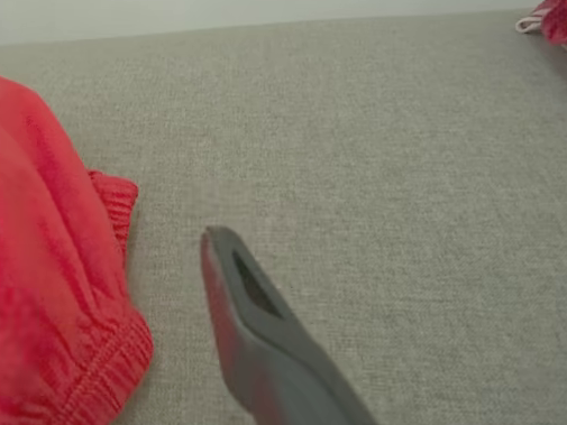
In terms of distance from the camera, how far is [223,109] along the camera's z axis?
0.283 meters

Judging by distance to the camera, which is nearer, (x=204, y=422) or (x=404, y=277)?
(x=204, y=422)

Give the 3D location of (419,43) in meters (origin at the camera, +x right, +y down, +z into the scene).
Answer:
(0.074, -0.098, 0.355)

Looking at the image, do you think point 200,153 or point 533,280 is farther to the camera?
point 200,153

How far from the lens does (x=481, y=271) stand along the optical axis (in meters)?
0.211

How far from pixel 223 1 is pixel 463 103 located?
0.302 metres

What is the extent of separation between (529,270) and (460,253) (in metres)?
0.021

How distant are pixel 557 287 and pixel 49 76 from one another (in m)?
0.273

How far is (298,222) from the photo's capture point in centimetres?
22.1

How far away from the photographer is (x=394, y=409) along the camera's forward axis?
0.557 feet

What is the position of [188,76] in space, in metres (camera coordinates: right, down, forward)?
(-0.054, -0.079, 0.316)

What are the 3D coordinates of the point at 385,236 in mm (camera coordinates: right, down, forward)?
(35, 9, 219)

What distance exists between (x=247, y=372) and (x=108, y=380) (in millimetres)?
68

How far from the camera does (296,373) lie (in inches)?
3.14

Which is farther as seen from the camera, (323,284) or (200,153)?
(200,153)

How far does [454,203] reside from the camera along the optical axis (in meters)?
0.236

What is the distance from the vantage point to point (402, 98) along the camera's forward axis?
0.972 ft

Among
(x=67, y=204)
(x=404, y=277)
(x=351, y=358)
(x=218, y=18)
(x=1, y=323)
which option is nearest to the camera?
(x=1, y=323)

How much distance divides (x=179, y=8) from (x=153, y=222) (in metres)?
0.366

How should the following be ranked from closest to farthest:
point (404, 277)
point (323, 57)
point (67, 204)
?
point (67, 204) → point (404, 277) → point (323, 57)

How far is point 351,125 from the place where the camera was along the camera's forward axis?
27.4 centimetres

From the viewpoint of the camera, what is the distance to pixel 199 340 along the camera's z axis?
0.178 meters

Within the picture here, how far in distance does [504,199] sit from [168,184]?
0.129 meters
